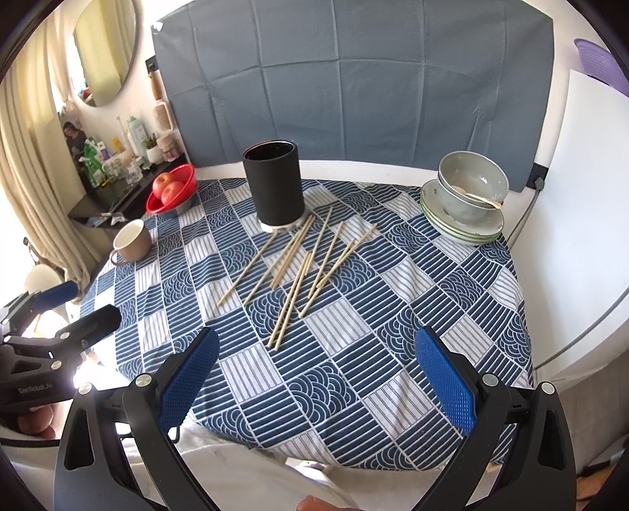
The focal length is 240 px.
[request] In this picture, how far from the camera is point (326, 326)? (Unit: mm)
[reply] 358
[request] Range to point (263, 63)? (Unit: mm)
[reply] 476
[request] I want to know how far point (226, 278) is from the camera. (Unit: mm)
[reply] 433
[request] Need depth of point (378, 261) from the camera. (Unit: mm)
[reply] 429
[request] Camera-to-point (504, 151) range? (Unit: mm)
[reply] 475
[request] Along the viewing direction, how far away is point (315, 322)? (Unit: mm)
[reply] 362
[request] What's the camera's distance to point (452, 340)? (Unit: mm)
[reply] 314
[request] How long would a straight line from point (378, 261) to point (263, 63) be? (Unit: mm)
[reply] 585
